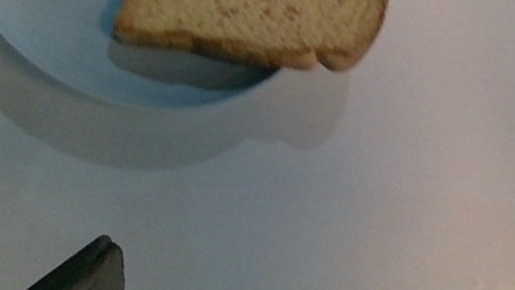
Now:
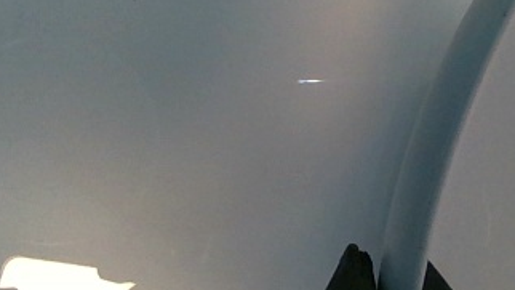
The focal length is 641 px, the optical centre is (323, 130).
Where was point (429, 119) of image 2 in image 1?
moved
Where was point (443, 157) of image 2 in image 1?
moved
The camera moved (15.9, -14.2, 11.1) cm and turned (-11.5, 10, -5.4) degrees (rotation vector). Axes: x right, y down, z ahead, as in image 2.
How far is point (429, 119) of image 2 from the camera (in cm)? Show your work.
Same point in image 1: it moved, so can't triangulate
Depth ≈ 9.0 cm
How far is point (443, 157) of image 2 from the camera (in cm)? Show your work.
Same point in image 1: it moved, so can't triangulate
Depth ≈ 8.7 cm
